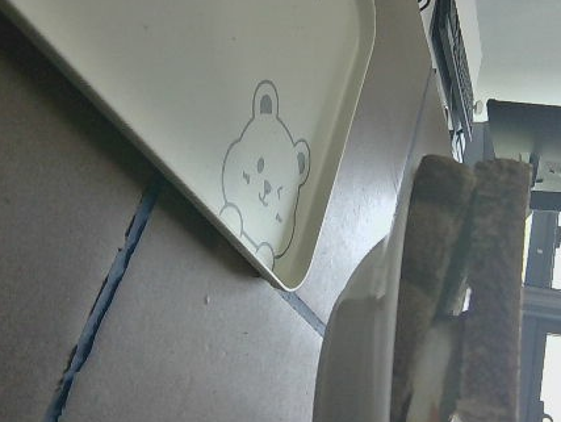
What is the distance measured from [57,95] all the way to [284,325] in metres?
0.259

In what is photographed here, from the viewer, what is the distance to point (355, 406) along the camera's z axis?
0.474 feet

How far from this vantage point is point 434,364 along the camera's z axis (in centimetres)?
14.3

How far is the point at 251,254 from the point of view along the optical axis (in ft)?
1.209

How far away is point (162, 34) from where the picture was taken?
0.293 meters

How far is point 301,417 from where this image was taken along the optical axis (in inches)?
19.67

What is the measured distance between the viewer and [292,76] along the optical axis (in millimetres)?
419

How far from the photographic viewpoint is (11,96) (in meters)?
0.227

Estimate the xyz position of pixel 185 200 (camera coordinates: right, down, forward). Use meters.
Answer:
(-0.050, -0.006, 0.328)

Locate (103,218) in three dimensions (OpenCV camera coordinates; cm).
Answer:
(-7.7, 0.3, 27.5)

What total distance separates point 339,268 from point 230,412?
0.186 metres

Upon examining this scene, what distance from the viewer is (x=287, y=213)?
1.426ft

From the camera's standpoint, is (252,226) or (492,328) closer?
(492,328)

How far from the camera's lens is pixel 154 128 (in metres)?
0.294

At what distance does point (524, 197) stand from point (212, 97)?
0.211m

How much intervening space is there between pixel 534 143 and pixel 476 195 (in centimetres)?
109.8

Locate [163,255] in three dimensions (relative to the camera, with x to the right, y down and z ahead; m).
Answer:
(-0.059, 0.022, 0.316)

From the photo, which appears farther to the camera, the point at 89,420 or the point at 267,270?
the point at 267,270

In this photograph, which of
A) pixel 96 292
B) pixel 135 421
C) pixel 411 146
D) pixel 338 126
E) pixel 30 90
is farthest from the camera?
pixel 411 146

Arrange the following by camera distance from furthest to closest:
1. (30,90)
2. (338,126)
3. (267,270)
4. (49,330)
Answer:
(338,126) > (267,270) > (49,330) > (30,90)

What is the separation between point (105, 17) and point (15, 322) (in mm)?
127

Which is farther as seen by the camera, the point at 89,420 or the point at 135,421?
the point at 135,421

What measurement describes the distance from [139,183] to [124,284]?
0.047 m
